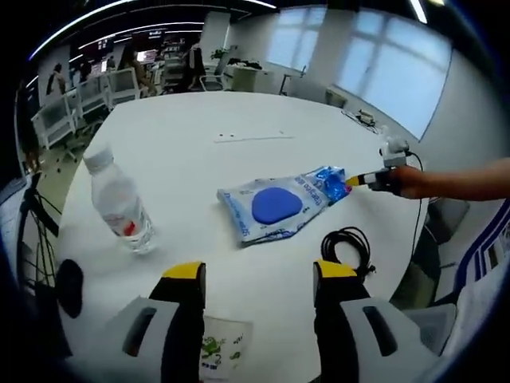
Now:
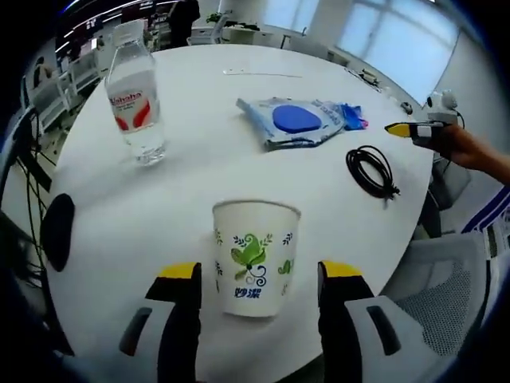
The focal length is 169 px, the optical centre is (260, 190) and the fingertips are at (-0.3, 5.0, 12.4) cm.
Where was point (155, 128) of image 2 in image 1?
[142, 234]
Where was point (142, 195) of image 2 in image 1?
[137, 279]
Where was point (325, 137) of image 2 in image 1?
[302, 224]
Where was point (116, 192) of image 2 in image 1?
[116, 271]
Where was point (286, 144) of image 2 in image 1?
[260, 240]
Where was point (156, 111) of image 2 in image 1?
[140, 223]
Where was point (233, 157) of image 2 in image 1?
[211, 254]
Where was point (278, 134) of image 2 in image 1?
[254, 229]
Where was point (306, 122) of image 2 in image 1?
[285, 208]
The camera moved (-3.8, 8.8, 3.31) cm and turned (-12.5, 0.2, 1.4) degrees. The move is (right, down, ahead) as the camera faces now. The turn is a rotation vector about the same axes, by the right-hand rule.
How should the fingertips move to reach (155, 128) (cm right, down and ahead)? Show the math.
Same point in image 1: (142, 234)
Lens distortion: too large to triangulate
Estimated depth: about 14.8 cm
Right of the camera: about -11.3 cm
Down from the camera: about -6.6 cm
From the fingertips = (right, down, depth) - fingertips = (-11.3, -6.6, 14.8) - (-0.3, 5.0, 12.4) = (-11.0, -11.6, 2.4) cm
Between the fingers? no
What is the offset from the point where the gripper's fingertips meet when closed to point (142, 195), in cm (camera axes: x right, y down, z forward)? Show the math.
Same point in image 1: (137, 279)
Lens distortion: too large to triangulate
Estimated depth: about 15.8 cm
Right of the camera: about -13.4 cm
Down from the camera: about 0.5 cm
From the fingertips = (right, down, depth) - fingertips = (-13.4, 0.5, 15.8) - (-0.3, 5.0, 12.4) = (-13.1, -4.5, 3.4) cm
Between the fingers? no
